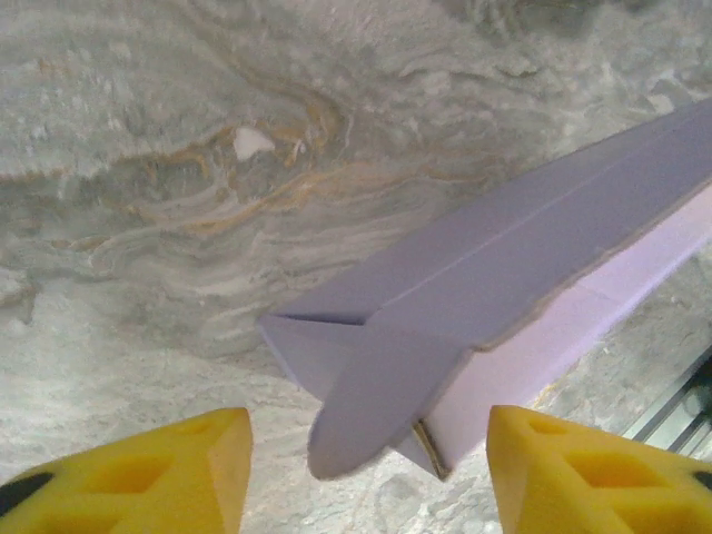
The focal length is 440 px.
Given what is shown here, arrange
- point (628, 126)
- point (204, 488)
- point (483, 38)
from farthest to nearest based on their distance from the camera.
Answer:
point (628, 126)
point (483, 38)
point (204, 488)

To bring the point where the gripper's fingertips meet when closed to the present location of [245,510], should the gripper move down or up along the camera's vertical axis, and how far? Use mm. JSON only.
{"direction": "down", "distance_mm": 87}

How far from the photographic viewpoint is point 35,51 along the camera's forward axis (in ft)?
0.663

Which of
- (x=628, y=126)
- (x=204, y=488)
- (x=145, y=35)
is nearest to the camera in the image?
(x=204, y=488)

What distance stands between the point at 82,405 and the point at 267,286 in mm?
100

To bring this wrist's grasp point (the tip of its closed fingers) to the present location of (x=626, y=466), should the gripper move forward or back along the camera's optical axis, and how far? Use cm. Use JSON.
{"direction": "back", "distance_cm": 2.5}

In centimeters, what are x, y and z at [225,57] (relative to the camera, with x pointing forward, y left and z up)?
(23.6, 7.4, 11.5)

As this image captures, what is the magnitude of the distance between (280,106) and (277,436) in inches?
7.11

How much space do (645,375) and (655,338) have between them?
3.2 cm

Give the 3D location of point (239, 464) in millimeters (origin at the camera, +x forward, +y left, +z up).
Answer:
(87, 25, -40)

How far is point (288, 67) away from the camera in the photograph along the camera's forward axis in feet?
0.819

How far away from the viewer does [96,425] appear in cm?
19.7

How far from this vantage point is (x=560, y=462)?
0.215ft

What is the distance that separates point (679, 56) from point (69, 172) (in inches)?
19.45

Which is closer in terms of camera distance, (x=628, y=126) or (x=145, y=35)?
(x=145, y=35)

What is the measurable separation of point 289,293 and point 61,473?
175mm

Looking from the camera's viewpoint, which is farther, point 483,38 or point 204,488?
point 483,38

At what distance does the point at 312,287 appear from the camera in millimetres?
243

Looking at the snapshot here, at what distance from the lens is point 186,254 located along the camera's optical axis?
219 mm

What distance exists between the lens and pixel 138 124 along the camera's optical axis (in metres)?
0.216

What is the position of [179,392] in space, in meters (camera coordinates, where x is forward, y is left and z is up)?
(0.212, 0.089, -0.061)

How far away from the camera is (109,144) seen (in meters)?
0.210

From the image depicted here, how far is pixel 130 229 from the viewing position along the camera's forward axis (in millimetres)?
211

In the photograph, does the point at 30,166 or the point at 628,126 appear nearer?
the point at 30,166

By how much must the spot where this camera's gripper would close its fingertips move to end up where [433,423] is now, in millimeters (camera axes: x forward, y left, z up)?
(12, -16, -2)

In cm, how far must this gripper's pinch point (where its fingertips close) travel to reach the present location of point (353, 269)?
15.1

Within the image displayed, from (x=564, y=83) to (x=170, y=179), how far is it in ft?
0.972
